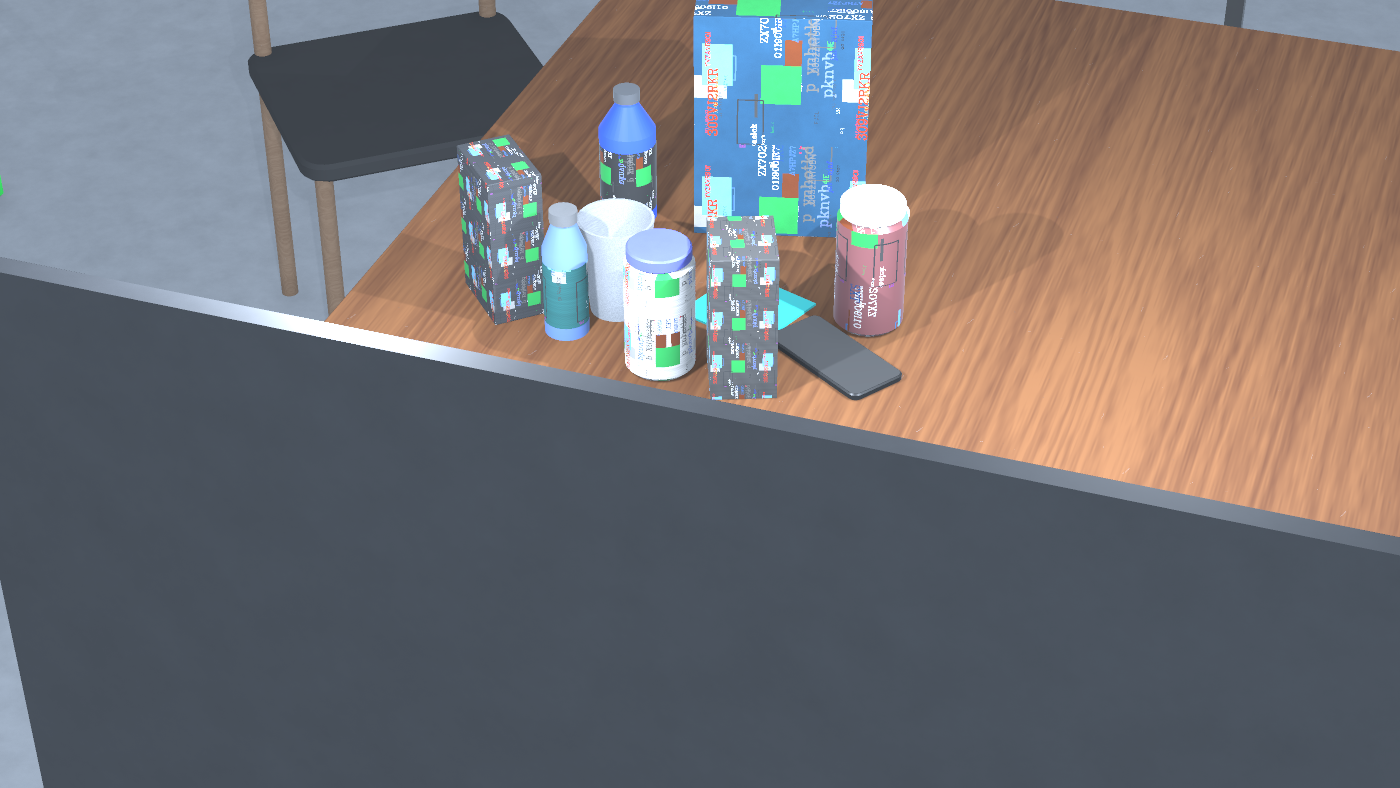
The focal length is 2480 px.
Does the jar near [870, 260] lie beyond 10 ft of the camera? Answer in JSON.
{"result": false}
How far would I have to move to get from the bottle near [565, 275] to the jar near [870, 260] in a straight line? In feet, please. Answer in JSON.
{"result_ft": 1.0}
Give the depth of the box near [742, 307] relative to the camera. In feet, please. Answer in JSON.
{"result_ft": 8.2}
